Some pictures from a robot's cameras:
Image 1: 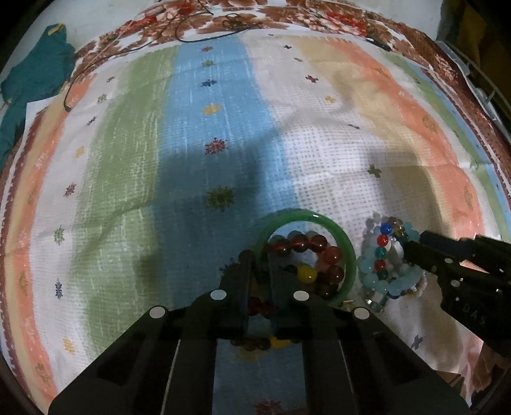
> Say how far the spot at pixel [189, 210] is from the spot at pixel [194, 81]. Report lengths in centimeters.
Approximately 18.5 centimetres
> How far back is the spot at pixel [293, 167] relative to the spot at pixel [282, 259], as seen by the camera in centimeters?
Approximately 2.5 centimetres
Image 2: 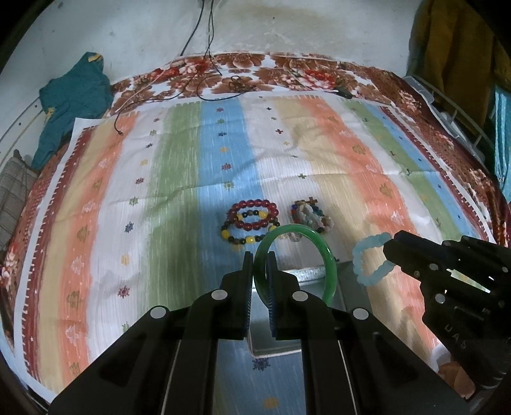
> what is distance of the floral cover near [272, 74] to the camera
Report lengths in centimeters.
Approximately 64.9 centimetres
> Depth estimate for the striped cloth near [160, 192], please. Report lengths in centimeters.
Approximately 33.2 centimetres
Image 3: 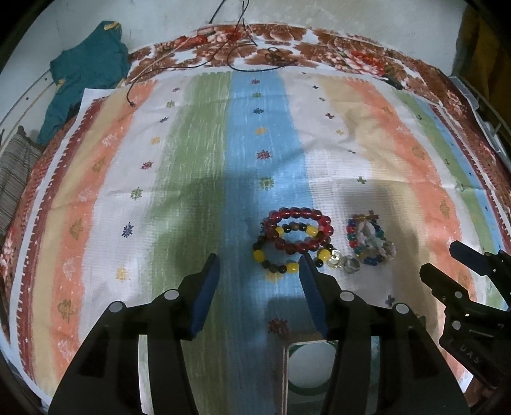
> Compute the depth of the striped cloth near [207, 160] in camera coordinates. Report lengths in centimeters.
Approximately 27.2 centimetres
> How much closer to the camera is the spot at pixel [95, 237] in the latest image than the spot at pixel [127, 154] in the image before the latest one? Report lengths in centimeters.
18.3 centimetres
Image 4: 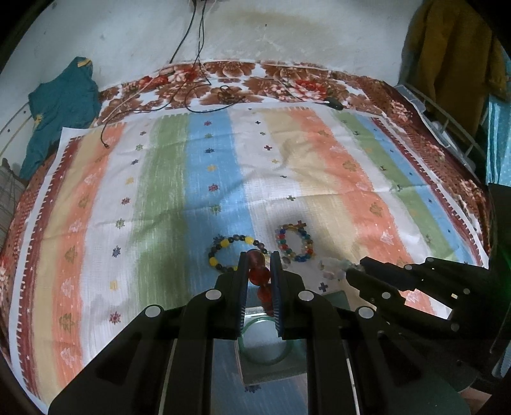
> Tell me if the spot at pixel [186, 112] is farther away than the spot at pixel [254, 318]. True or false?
True
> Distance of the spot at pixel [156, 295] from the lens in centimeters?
Approximately 23.6 centimetres
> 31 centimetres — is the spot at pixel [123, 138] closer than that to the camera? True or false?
False
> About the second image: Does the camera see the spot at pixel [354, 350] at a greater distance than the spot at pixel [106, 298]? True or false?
False
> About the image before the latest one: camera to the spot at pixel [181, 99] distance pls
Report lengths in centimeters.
Approximately 35.3 centimetres
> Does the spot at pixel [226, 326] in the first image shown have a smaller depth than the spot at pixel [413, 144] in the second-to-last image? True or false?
True
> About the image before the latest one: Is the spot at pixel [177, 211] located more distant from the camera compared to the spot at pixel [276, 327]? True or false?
True
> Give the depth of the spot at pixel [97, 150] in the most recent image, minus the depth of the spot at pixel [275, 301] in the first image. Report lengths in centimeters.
32.4 centimetres
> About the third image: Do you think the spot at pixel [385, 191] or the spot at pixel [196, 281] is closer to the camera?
The spot at pixel [196, 281]
